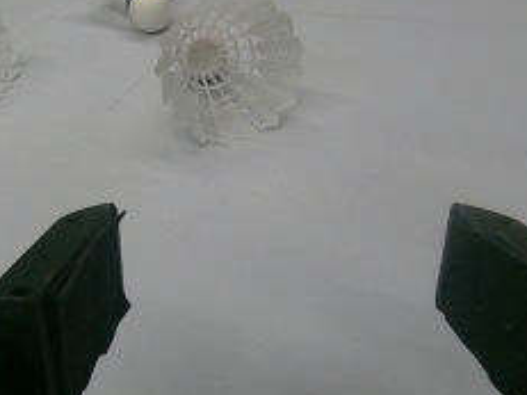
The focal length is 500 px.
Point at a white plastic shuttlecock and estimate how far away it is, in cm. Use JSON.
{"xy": [229, 69], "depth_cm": 22.6}
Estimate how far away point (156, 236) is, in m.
0.185
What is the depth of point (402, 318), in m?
0.150
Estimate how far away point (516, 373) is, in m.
0.077
